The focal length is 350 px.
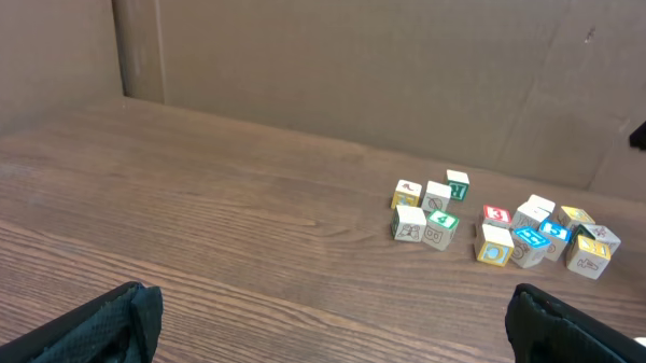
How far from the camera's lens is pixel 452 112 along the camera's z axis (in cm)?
58.3

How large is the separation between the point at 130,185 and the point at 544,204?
0.529m

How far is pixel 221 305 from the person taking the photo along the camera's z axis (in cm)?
29.4

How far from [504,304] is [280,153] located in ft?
1.208

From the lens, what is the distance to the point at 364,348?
0.276 m

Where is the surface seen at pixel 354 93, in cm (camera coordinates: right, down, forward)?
(5.6, -15.6, 61.7)

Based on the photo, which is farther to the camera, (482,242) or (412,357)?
(482,242)

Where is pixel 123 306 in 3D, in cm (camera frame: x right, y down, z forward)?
(-4.6, 2.9, 8.0)

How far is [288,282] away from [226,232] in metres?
0.097

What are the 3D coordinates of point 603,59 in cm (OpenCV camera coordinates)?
(40.0, -17.4, 49.5)

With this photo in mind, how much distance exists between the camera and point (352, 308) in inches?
12.13

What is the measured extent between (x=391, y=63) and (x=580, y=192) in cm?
37.9

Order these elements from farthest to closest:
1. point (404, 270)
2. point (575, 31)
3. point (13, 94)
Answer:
1. point (13, 94)
2. point (575, 31)
3. point (404, 270)

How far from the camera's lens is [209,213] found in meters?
0.399

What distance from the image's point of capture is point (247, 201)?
430 mm

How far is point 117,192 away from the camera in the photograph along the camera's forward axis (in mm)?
414

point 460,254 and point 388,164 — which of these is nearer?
point 460,254

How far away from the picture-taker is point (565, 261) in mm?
404

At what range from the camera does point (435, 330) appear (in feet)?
0.983

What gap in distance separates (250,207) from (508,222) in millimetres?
304

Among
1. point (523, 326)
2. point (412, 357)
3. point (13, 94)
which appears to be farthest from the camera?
point (13, 94)

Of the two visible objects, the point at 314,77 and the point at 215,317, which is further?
the point at 314,77

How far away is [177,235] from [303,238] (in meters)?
0.132
